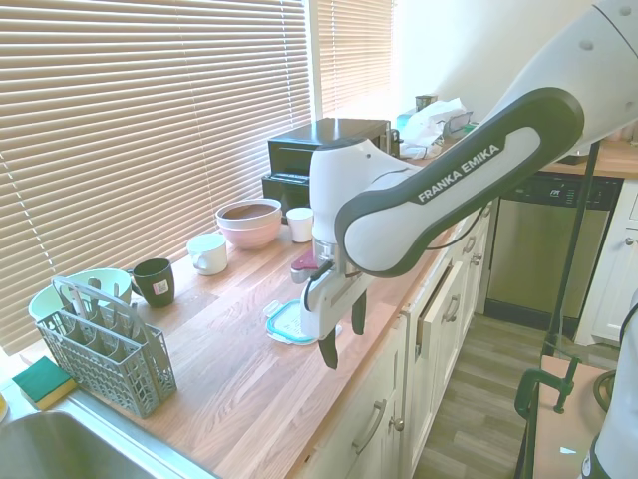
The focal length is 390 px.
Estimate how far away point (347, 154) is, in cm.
48.3
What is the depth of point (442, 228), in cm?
38.4
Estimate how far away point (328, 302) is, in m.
0.534
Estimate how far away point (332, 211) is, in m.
0.510
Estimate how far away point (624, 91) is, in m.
0.323
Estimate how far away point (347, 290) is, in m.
0.582
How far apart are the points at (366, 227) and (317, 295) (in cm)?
15.4
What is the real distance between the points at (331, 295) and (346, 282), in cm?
4.8
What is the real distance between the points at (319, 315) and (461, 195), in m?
0.250
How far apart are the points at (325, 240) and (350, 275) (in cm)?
6.9
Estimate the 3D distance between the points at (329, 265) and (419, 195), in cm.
20.3
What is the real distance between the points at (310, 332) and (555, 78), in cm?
39.8
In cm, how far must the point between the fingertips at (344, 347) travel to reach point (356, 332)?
4.1
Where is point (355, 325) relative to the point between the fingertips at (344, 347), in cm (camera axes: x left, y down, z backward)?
-2.1, -3.2, -2.2
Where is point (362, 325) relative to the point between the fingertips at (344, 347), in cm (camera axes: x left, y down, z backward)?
-3.3, -3.3, -2.1
